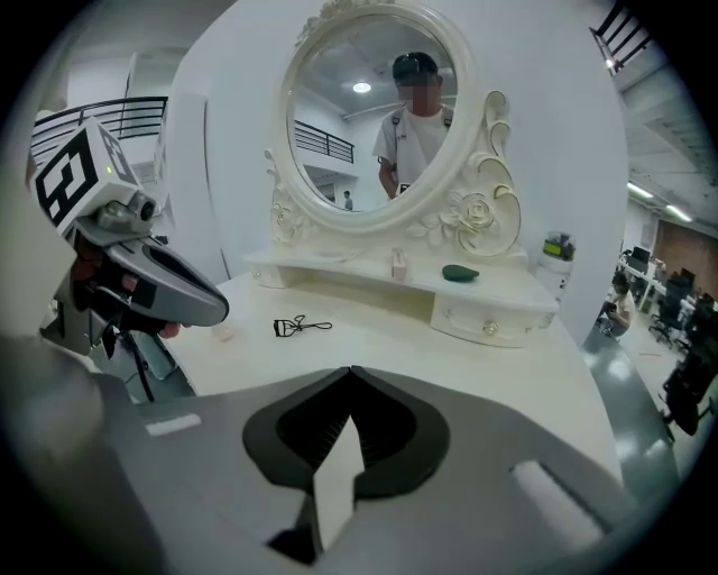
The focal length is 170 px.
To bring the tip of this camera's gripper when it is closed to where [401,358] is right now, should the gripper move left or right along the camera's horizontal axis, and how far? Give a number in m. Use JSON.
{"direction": "right", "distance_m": 0.071}

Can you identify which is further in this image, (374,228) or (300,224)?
(300,224)

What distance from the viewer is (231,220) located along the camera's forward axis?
0.75 m

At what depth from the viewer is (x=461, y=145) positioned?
0.21 metres

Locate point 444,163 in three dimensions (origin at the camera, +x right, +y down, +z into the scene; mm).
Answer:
(158, -213, 241)

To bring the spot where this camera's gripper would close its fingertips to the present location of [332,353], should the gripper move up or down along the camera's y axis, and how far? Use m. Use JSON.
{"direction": "down", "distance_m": 0.051}

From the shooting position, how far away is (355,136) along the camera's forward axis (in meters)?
4.50

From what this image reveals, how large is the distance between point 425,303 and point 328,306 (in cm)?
21.1

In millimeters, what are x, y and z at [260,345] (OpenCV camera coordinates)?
(-161, 105, 257)

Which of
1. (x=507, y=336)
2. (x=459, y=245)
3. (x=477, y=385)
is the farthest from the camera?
(x=459, y=245)

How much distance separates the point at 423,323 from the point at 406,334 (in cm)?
4.3

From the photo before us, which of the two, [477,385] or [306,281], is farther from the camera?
[306,281]

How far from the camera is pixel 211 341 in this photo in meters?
0.26

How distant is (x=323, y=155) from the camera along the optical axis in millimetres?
4259

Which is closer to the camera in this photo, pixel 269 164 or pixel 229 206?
pixel 269 164

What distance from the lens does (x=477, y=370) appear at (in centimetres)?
18.4

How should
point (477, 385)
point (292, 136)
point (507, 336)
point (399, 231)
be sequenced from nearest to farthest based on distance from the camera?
point (477, 385) → point (507, 336) → point (399, 231) → point (292, 136)

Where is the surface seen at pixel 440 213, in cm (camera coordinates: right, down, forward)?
(16.2, -13.3, 29.0)

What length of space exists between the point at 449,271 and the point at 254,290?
502 mm

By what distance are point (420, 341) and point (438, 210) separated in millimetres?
242

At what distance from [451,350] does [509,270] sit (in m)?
0.19

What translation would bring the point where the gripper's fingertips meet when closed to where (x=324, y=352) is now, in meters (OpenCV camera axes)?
(-0.039, 0.050, 0.136)

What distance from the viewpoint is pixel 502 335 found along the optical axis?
0.20 meters

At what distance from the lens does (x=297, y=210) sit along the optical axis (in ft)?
1.50

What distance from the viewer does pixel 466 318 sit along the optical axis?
0.22m

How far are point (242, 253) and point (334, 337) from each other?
80.9cm

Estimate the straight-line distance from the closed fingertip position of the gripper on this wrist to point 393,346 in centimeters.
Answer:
15.9
